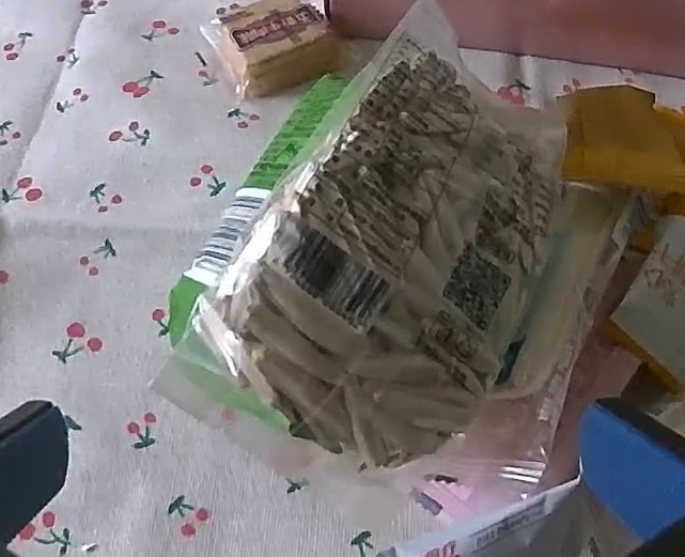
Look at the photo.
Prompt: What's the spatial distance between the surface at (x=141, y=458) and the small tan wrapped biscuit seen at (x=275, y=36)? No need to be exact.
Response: 17 cm.

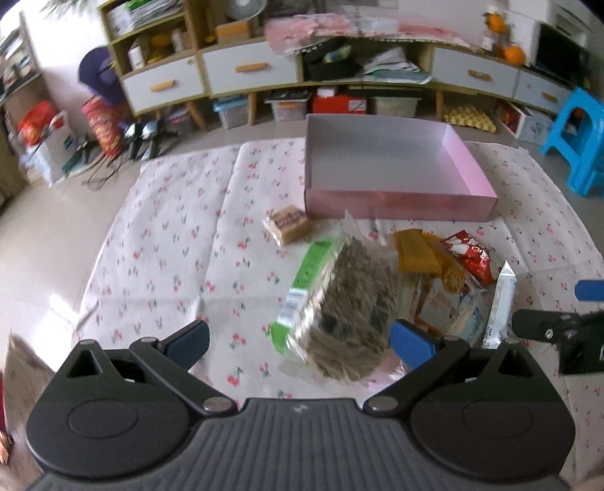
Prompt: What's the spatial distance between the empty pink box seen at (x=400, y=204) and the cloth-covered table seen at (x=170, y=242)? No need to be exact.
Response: 29 cm.

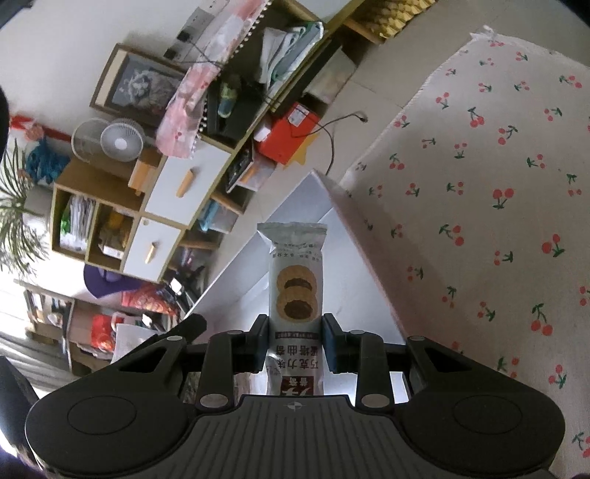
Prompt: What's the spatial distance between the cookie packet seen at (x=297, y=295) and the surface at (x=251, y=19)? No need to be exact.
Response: 84 cm.

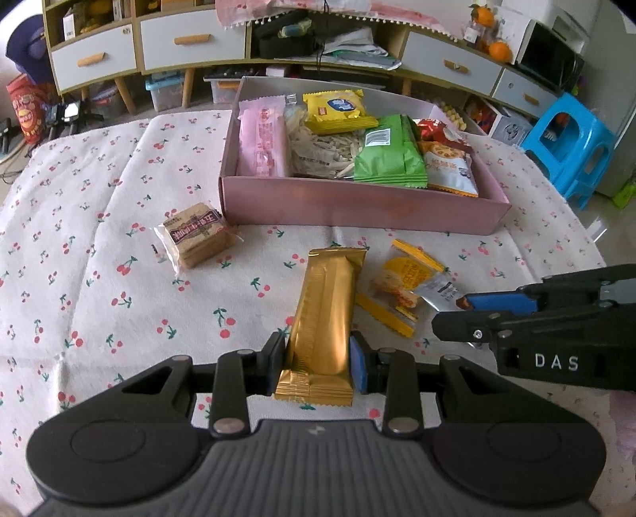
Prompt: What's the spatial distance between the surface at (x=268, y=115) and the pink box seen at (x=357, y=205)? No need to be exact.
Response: 10 cm.

